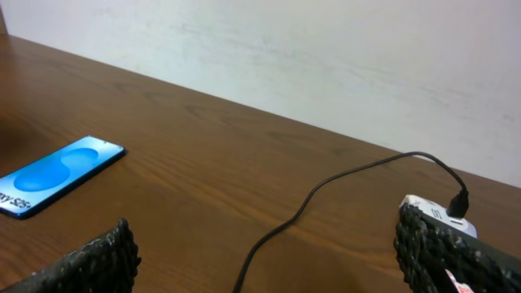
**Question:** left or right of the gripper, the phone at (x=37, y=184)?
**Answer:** Left

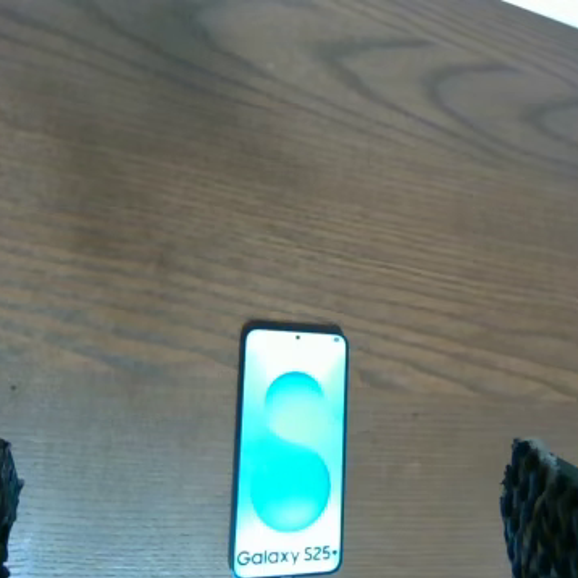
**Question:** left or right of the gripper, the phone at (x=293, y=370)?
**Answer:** Right

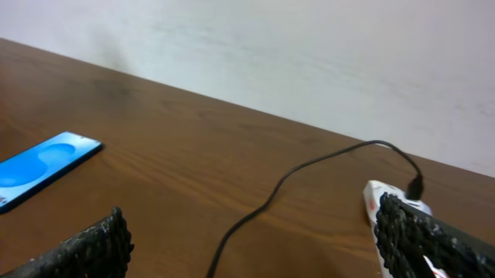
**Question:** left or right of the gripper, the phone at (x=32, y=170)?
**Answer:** Left

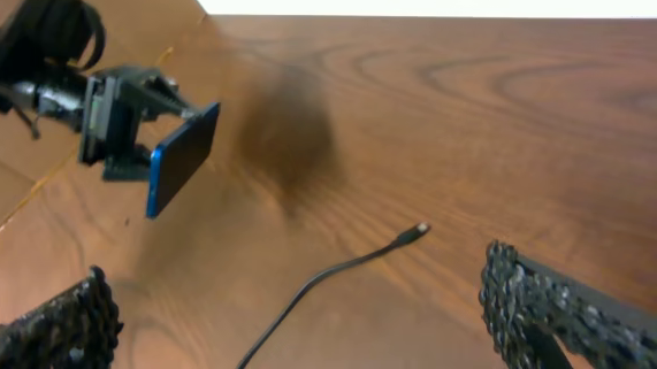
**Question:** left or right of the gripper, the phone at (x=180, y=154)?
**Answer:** Left

